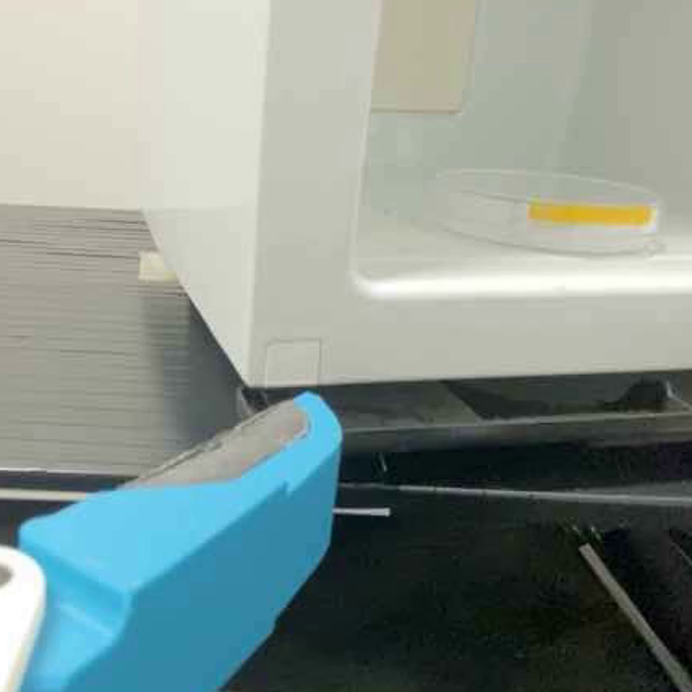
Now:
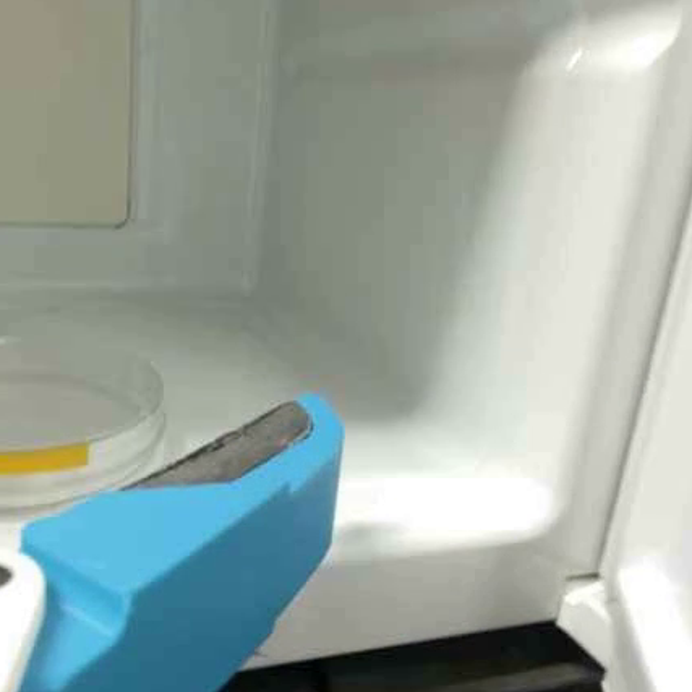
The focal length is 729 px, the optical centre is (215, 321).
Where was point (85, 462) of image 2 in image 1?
[649, 220]
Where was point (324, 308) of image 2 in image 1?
[676, 165]
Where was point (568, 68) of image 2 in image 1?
out of view
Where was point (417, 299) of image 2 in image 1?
out of view
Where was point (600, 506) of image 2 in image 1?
out of view
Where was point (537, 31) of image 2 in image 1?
out of view
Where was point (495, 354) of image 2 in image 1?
out of view
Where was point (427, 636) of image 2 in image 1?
out of view
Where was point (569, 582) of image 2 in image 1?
out of view
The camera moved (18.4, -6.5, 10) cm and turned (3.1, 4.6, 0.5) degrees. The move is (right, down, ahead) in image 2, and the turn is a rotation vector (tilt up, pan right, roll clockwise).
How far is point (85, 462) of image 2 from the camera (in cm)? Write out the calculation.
Same point in image 1: (649, 220)
Lens distortion: small
With the camera's turn undone = (649, 220) rotated by (-3.1, -4.6, -0.5) degrees = (570, 260)
Parallax in x = 570 − 85 = 485 px
Pixels from centre = 570 − 215 = 355 px
Depth = (focal length × move right − pixels from centre × move ahead) ÷ parallax = (729 × 18.4 − 355 × 10) ÷ 485 = (13413.6 − 3550) ÷ 485 = 9863.6 ÷ 485 = 20.3 cm
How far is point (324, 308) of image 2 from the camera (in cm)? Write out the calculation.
Same point in image 1: (676, 165)
Lens distortion: small
With the camera's turn undone = (676, 165) rotated by (-3.1, -4.6, -0.5) degrees = (593, 208)
Parallax in x = 593 − 324 = 269 px
Pixels from centre = 593 − 215 = 378 px
Depth = (focal length × move right − pixels from centre × move ahead) ÷ parallax = (729 × 18.4 − 378 × 10) ÷ 269 = (13413.6 − 3780) ÷ 269 = 9633.6 ÷ 269 = 35.8 cm
